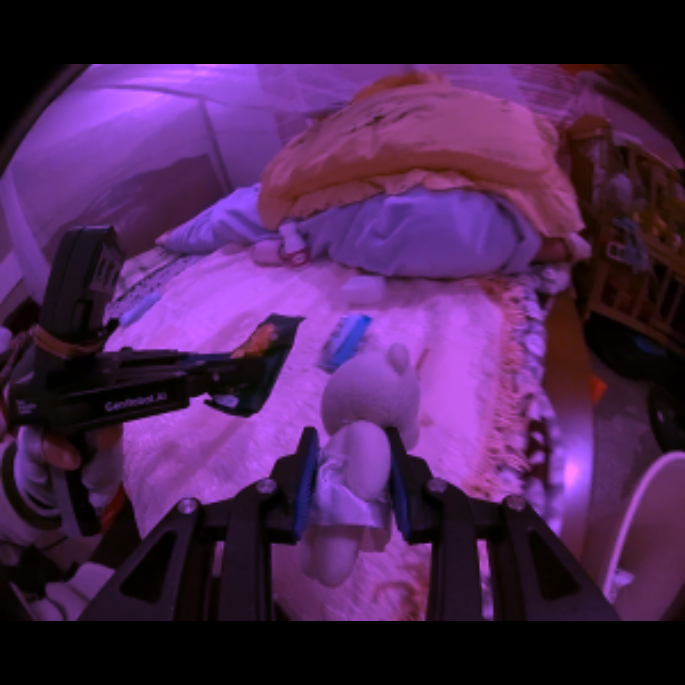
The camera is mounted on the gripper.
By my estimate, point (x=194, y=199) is 148.8 centimetres from the camera.
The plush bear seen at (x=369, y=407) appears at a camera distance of 11.5 centimetres.
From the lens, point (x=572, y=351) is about 22.9 centimetres away.
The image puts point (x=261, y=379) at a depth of 17.9 centimetres.
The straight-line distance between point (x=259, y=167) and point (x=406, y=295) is 195.5 centimetres.
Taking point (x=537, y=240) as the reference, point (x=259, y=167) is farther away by 126.2 centimetres.
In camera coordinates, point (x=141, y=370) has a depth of 11.1 centimetres.
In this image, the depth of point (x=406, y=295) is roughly 37.0 centimetres.
